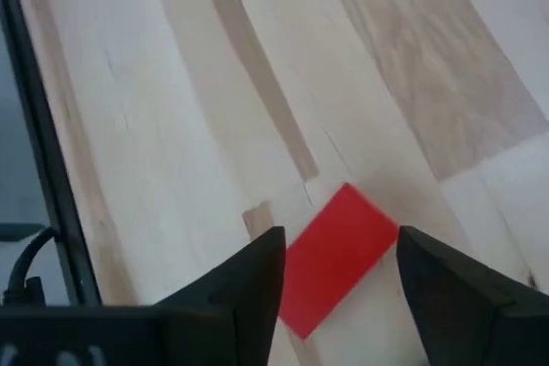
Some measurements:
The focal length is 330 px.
up or down in the picture so the gripper points at the red bar block @ (332, 266) down
What's the sideways correction so the jaws line up with the red bar block @ (332, 266)? In cm, please. left: 0.3
How far into the scene is the red bar block @ (332, 266), counting from the camera? In cm, please. Number only. 11.8
